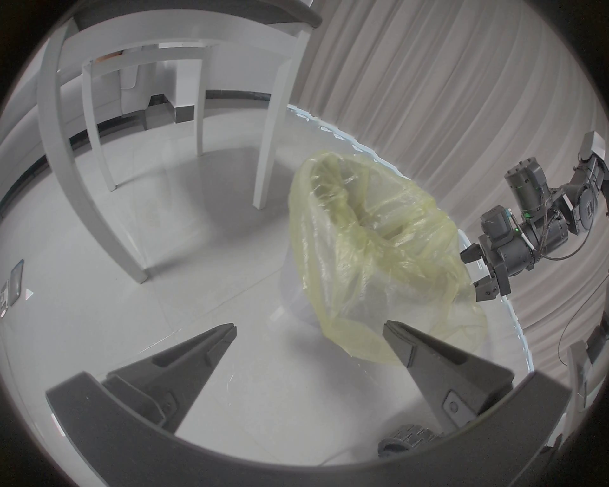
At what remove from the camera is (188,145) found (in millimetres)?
534

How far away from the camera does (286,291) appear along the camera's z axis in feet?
1.078

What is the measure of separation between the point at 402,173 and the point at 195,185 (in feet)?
4.453

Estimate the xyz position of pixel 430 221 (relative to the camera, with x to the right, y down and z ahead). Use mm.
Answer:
(183, -34, 203)

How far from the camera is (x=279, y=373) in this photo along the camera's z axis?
23.6 cm

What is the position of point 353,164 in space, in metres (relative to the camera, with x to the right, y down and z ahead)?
(0.073, -0.119, 0.224)

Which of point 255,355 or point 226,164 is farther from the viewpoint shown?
point 226,164

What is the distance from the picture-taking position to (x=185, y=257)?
0.974 feet

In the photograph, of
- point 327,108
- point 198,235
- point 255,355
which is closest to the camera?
point 255,355

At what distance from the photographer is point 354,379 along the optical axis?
0.261 m

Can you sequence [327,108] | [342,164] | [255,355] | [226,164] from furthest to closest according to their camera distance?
[327,108] > [226,164] > [255,355] > [342,164]

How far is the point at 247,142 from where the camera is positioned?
677 mm

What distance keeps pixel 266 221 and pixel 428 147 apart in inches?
50.17

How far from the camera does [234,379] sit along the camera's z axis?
208 millimetres

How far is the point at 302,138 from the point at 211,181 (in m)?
0.724

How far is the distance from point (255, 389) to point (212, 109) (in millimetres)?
1553

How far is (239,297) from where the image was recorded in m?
0.292

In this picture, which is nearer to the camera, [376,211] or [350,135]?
[376,211]

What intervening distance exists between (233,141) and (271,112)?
20.46 inches

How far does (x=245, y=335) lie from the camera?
257 millimetres

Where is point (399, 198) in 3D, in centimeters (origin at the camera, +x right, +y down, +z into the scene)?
(15.1, -7.4, 23.6)

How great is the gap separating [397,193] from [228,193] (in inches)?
16.83

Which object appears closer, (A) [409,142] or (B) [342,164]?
(B) [342,164]
